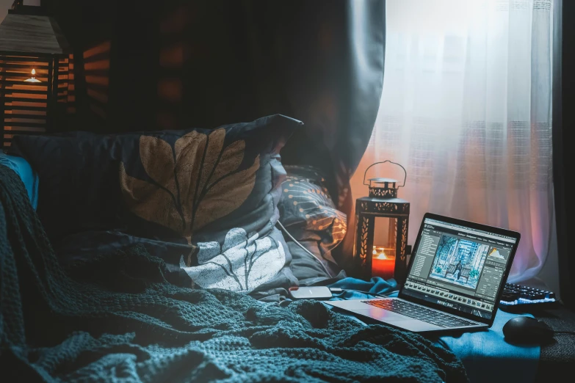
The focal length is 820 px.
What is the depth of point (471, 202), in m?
2.434
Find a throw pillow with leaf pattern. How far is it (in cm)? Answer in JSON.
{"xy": [177, 194], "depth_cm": 195.8}
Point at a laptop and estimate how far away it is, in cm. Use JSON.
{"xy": [446, 279], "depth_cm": 191.3}
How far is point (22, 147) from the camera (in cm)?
195.6
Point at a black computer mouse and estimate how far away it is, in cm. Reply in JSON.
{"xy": [527, 331], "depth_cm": 169.4}
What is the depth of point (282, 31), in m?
2.480
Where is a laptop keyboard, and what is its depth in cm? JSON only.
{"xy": [418, 312], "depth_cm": 185.3}
